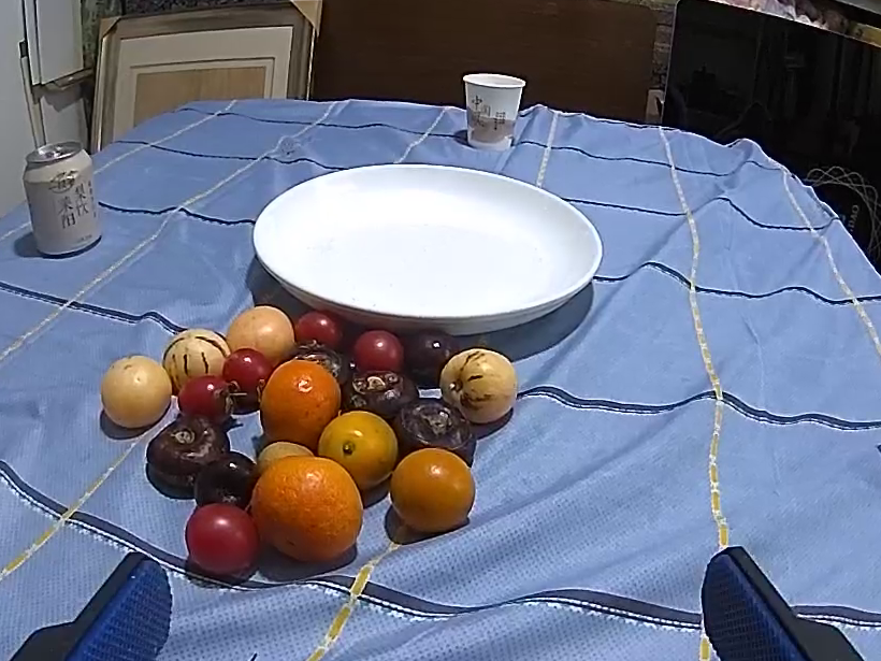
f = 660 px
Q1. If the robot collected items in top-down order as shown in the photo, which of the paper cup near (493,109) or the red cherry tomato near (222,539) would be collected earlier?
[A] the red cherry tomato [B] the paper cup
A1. [B]

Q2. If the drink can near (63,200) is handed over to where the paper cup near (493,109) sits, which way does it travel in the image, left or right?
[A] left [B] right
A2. [B]

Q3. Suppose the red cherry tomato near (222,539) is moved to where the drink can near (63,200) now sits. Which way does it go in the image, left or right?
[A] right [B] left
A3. [B]

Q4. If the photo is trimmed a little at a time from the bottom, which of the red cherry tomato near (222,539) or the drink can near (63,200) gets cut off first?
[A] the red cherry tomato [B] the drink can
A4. [A]

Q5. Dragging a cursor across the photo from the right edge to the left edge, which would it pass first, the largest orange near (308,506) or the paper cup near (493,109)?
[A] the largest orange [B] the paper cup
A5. [B]

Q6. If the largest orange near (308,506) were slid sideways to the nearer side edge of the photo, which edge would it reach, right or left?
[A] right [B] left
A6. [B]

